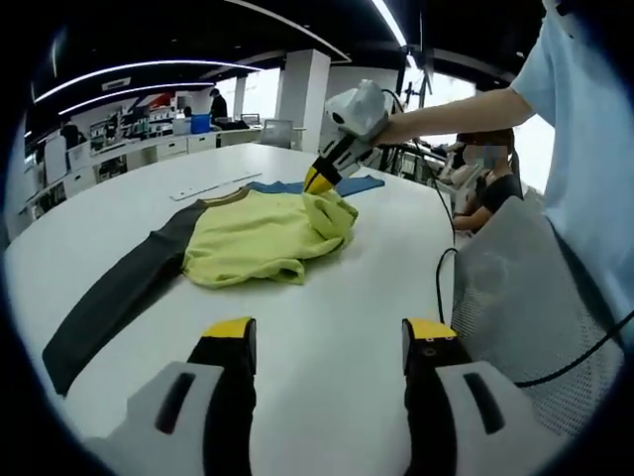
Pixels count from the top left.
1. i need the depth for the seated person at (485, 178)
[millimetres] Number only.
801
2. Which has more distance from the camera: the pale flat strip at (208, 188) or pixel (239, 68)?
pixel (239, 68)
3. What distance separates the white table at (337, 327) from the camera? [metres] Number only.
0.200
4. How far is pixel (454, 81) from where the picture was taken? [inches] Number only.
123.3
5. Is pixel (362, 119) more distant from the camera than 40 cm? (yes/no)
No.
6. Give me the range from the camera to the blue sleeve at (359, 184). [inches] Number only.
24.7
